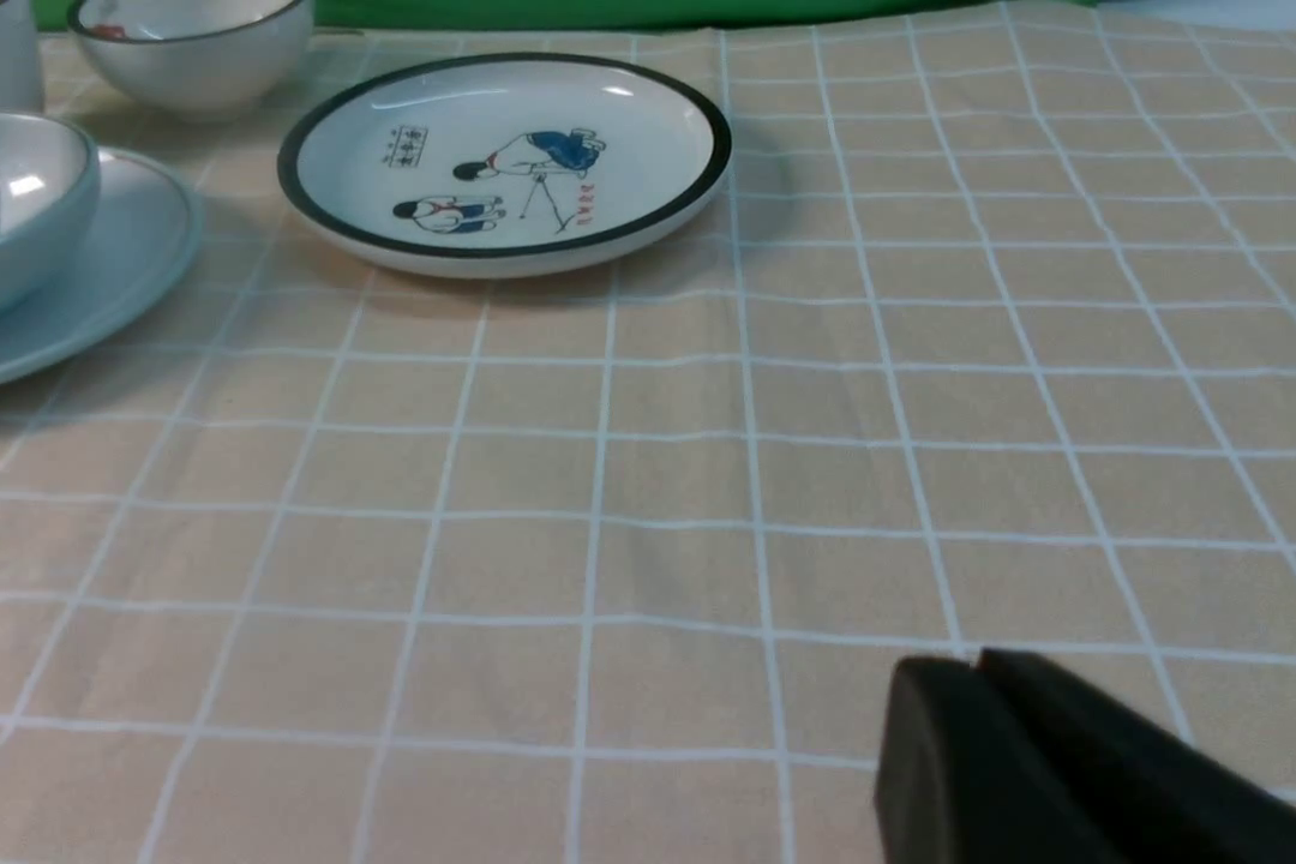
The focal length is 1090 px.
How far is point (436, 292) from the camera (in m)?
0.420
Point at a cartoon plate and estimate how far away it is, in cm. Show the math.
Position in the image: (496, 166)
Edge pixels: (280, 177), (729, 154)
Apparent size = sqrt((729 - 280)^2 + (177 - 154)^2) = 450 px
Real size ≈ 18.4 cm
Distance from the camera = focal length * real size / apparent size = 1090 * 18.4 / 450 = 44.6 cm
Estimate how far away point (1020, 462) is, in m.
0.339
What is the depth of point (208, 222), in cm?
46.7
